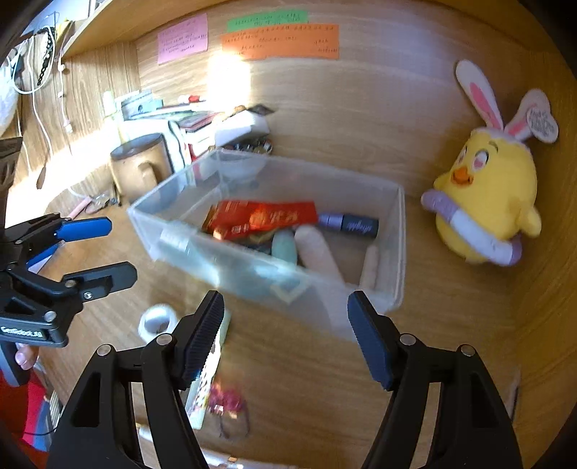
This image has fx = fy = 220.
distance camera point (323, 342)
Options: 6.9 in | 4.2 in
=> 6.9 in
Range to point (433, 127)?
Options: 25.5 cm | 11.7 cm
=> 25.5 cm
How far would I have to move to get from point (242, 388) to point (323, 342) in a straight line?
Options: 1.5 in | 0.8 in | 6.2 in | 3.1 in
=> 3.1 in
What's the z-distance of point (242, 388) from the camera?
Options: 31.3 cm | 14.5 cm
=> 14.5 cm
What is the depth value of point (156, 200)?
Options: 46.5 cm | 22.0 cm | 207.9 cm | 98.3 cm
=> 22.0 cm
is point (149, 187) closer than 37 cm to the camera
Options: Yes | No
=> Yes
